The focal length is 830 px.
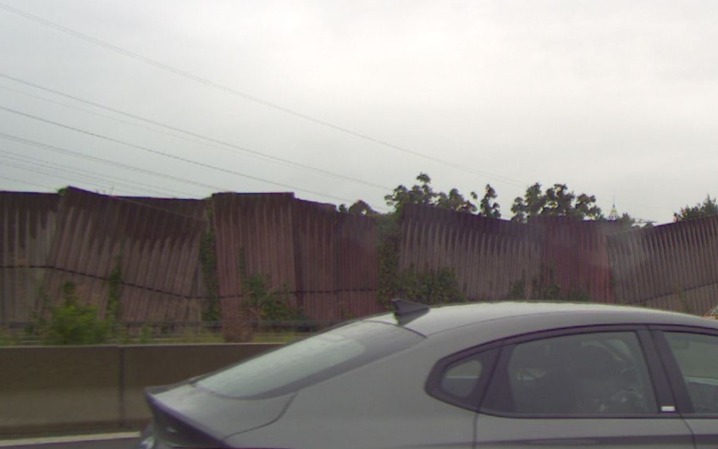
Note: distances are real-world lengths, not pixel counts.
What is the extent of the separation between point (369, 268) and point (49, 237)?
1090 centimetres

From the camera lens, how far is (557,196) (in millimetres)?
42085

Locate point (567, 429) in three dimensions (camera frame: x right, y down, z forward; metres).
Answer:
(0.77, 0.73, 2.97)

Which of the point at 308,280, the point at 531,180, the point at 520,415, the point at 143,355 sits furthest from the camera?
the point at 531,180

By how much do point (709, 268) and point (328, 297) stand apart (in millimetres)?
18949

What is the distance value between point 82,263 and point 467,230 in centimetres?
1419

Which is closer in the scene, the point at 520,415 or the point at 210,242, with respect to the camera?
the point at 520,415

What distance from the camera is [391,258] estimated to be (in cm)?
3325

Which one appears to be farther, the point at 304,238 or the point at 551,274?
the point at 551,274

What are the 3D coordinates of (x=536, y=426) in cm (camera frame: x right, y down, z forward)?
(64, 70, 292)

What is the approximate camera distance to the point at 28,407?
3.74 metres

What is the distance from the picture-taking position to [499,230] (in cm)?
3487

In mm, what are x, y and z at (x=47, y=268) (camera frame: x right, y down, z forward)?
(-9785, 1438, 29496)

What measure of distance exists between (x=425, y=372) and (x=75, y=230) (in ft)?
93.8

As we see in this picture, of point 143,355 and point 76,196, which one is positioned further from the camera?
point 76,196

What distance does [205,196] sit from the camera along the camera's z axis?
1234 inches

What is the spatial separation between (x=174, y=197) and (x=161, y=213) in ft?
2.59

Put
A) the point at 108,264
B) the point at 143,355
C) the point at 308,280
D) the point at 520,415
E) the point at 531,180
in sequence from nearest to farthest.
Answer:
the point at 143,355, the point at 520,415, the point at 108,264, the point at 308,280, the point at 531,180

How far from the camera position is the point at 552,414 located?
324 centimetres

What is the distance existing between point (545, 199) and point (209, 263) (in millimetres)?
18952

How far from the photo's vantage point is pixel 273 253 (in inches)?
1250

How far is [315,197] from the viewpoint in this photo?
32606mm

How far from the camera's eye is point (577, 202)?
41.3 meters
